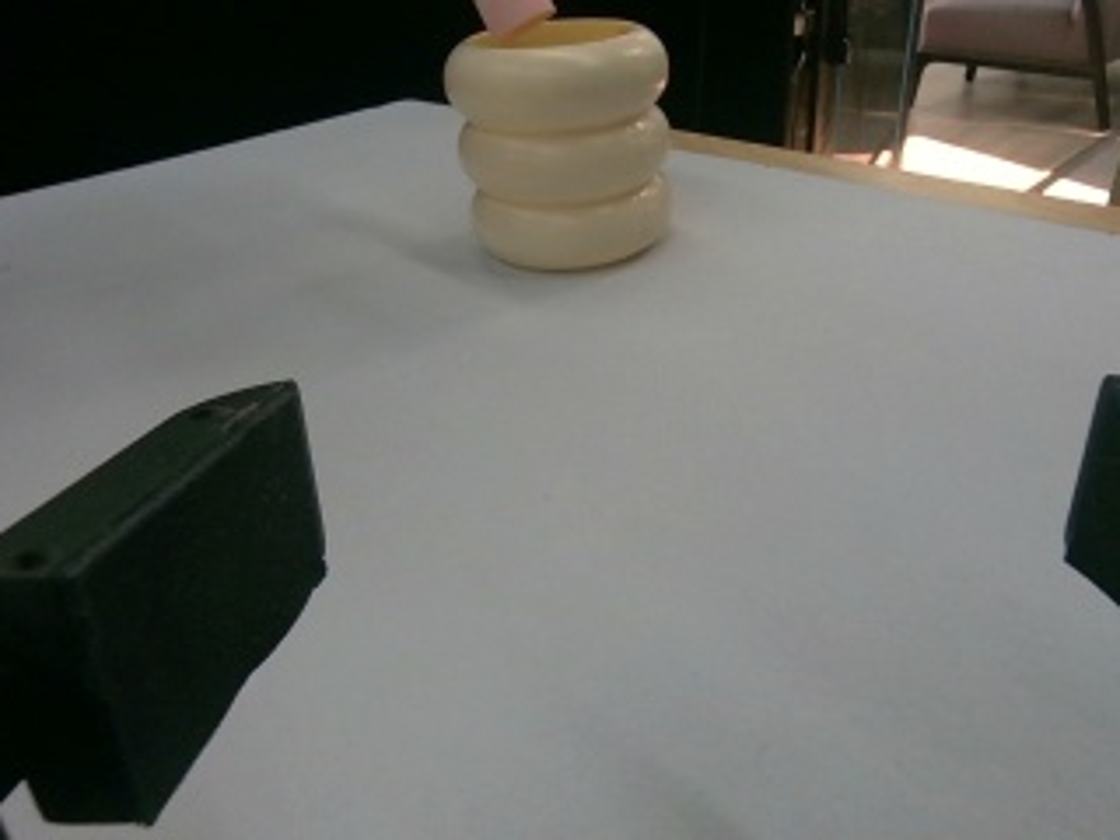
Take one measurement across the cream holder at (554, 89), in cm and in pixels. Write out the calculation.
Actual span ≈ 9.6 cm
Edges: (461, 146), (668, 141)
Span in pixels = √((668 − 461)² + (146 − 141)²) = 207 px
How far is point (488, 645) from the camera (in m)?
0.189
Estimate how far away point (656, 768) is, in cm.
16.0
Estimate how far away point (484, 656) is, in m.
0.186
